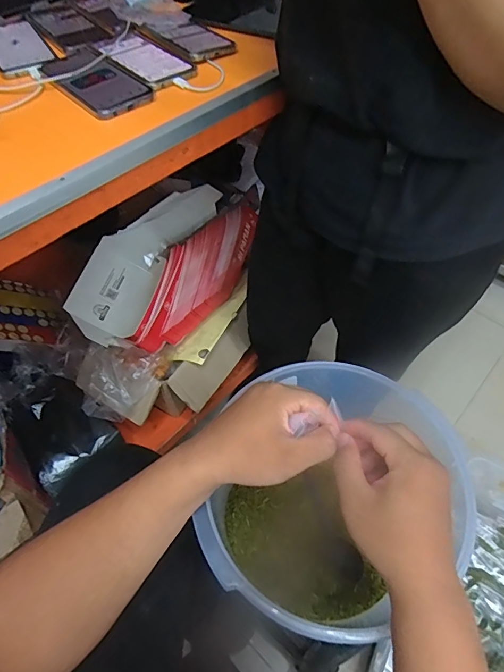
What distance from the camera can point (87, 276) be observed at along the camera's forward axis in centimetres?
93.5

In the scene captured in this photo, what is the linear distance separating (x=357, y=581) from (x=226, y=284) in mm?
669

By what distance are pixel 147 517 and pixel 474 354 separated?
1366mm

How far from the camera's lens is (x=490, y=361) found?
137.1 cm

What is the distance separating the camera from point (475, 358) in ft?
4.562

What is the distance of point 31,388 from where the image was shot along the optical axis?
0.954 metres

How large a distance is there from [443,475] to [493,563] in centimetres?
82.2

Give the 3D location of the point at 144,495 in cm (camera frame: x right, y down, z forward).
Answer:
(-8.6, 12.8, 33.2)

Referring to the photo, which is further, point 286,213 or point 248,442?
point 286,213

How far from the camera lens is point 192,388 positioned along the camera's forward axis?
36.59 inches

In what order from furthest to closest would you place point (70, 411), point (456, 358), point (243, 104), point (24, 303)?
point (456, 358) > point (24, 303) > point (70, 411) > point (243, 104)

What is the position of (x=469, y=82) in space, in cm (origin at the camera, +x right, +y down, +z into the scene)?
(19.4, -22.6, 36.9)

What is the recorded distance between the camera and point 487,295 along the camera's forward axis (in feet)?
5.041

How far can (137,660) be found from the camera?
15.31 inches

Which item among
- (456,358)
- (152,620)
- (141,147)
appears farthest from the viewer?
(456,358)

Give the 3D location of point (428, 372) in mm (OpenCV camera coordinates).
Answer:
(594, 122, 1391)

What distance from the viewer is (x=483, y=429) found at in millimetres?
1214

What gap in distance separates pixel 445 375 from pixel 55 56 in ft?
4.305

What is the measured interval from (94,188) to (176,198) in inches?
26.03

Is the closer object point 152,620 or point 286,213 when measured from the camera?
point 152,620

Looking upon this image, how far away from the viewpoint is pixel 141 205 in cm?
108.4

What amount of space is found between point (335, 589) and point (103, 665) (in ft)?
0.769

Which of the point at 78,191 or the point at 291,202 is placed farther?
the point at 291,202
